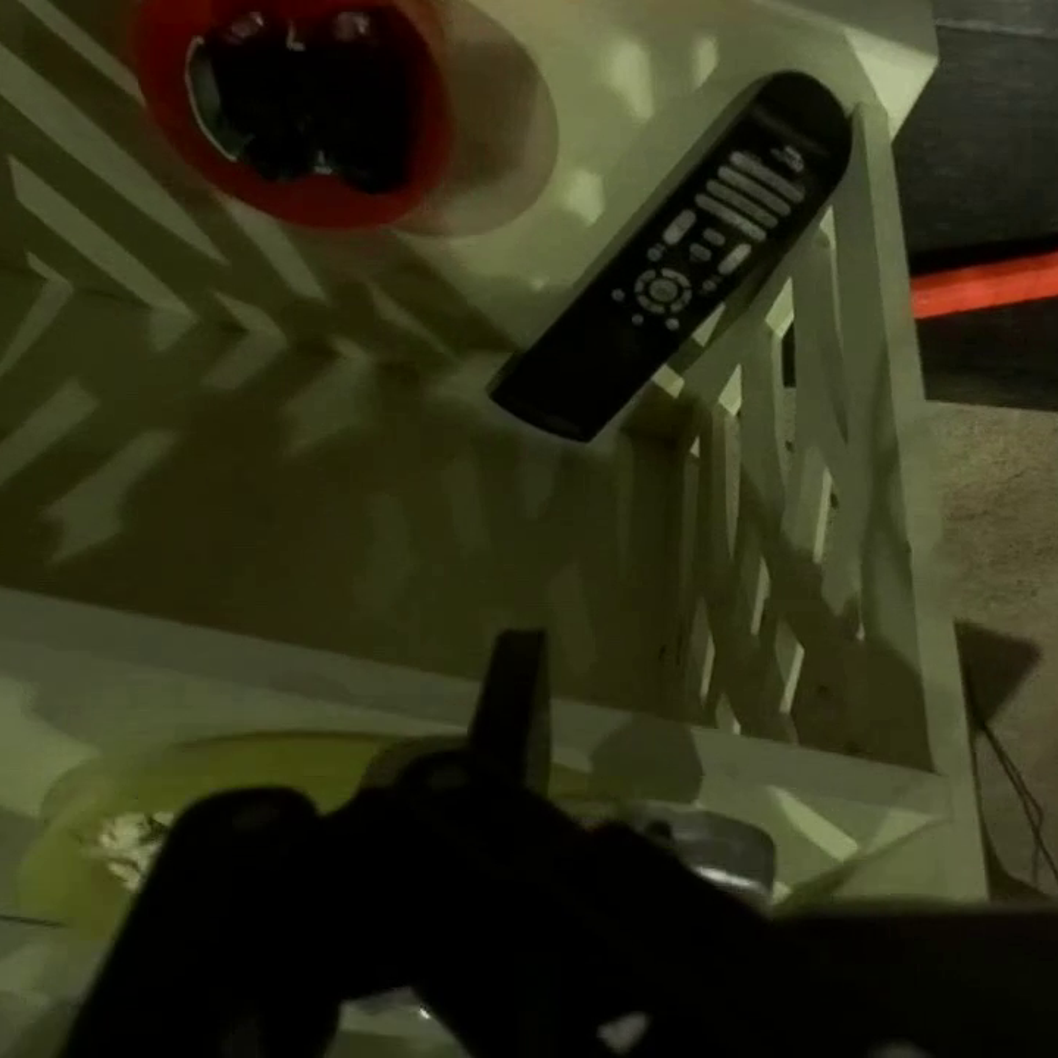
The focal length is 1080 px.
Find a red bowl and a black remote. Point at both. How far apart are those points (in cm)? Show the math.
Red bowl: at (279, 193), depth: about 44.4 cm
Black remote: at (675, 265), depth: about 48.9 cm
Difference across the image: about 16.5 cm
Depth difference = 48.9 - 44.4 = 4.5 cm
Distance = sqrt(difference across the image^2 + depth difference^2) = sqrt(16.5^2 + 4.5^2) = 17.1 cm
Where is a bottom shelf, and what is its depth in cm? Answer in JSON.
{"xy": [634, 147], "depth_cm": 47.0}
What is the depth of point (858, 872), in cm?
29.3
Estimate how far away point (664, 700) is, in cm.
53.2
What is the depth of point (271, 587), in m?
0.501
